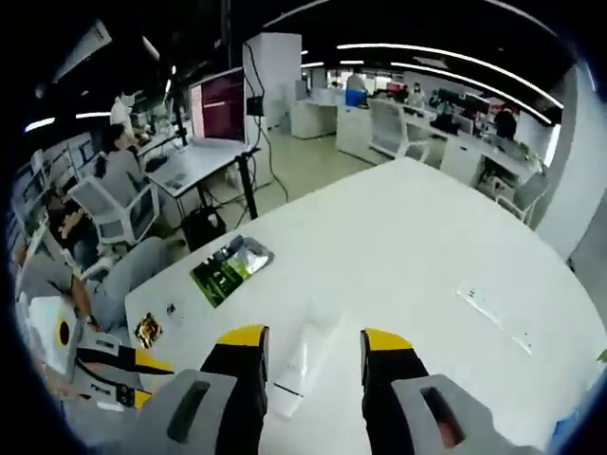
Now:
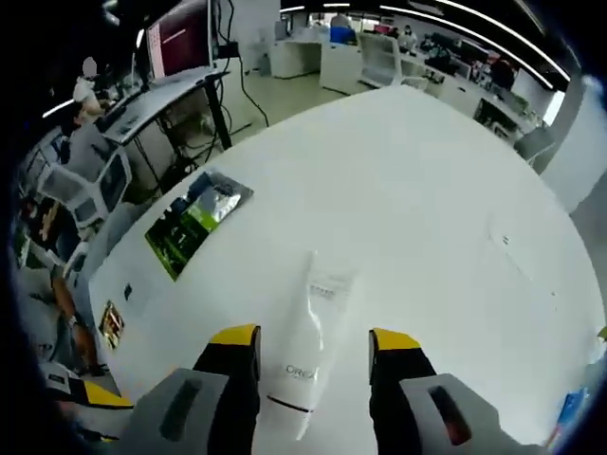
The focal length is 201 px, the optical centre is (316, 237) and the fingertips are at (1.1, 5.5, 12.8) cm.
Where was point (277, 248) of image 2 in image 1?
[292, 295]
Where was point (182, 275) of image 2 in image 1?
[221, 306]
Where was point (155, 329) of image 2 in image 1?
[192, 339]
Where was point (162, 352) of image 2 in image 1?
[196, 356]
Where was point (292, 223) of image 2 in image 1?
[303, 279]
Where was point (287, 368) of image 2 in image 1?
[288, 365]
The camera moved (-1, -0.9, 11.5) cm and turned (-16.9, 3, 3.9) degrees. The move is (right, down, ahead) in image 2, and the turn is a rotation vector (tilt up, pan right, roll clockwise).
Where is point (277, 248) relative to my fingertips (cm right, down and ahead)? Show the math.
Same point in image 1: (292, 295)
Lens distortion: too large to triangulate
Estimated depth ≈ 21.9 cm
Right of the camera = (x − centre x) × depth ÷ focal length = (277 − 316) × 21.9 ÷ 201 = -4.2 cm
Down from the camera = (y − centre y) × depth ÷ focal length = (248 − 237) × 21.9 ÷ 201 = 1.2 cm
Offset = (right, down, depth) − fingertips = (-4.2, 1.2, 21.9) − (1.1, 5.5, 12.8) = (-5.3, -4.3, 9.1) cm
Is that point where the fingertips would close? no
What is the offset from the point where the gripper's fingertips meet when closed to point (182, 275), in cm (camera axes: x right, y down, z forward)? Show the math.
Same point in image 1: (221, 306)
Lens distortion: too large to triangulate
Estimated depth ≈ 20.0 cm
Right of the camera ≈ -16.1 cm
Down from the camera ≈ 4.5 cm
Offset = (right, down, depth) − fingertips = (-16.1, 4.5, 20.0) − (1.1, 5.5, 12.8) = (-17.2, -1.0, 7.2) cm
Is that point where the fingertips would close? no
